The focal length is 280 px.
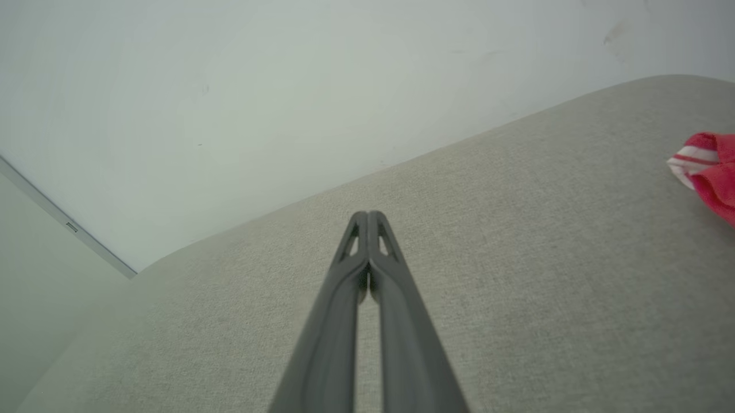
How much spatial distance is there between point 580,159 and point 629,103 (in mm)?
133

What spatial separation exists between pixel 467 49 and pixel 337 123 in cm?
28.9

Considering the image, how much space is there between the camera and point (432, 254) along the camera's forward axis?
0.844 ft

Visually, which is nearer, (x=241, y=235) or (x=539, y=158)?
(x=539, y=158)

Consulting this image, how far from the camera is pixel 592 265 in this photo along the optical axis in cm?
18.8

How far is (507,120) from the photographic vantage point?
1.884 ft

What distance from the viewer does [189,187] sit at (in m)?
0.75

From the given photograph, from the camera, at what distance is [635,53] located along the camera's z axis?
483 millimetres

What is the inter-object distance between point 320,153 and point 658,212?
1.884 ft

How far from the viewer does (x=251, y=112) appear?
2.020 ft

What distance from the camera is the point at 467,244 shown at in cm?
24.9

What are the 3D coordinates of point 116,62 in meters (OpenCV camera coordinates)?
(-0.533, -0.301, 0.578)

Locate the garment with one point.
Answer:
[708,168]

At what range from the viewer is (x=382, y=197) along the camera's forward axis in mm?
382

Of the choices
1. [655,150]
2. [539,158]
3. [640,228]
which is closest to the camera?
[640,228]

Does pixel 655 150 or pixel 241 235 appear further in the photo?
pixel 241 235

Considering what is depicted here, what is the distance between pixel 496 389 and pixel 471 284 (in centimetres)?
7.3

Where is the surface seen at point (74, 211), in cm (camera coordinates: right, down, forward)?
(-92.9, 2.8, 86.0)
